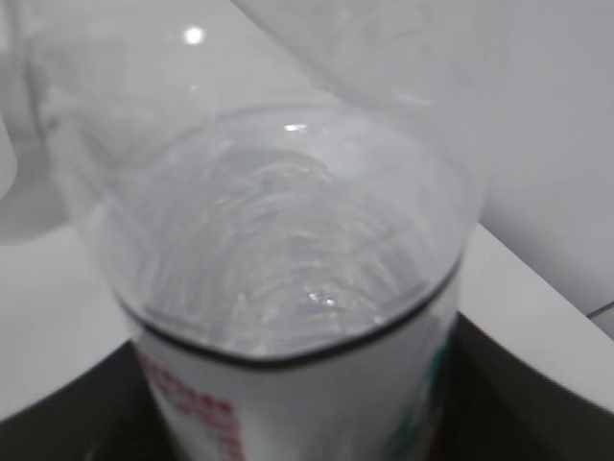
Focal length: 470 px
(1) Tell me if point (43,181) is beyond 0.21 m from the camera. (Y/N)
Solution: Y
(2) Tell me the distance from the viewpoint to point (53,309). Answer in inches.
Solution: Depth: 10.2 in.
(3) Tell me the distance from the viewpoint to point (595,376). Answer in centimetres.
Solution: 30.7 cm, roughly.
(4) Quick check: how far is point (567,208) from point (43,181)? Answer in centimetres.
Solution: roughly 34.1 cm
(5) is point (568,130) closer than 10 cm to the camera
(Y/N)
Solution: N
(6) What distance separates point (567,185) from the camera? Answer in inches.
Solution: About 12.0 in.
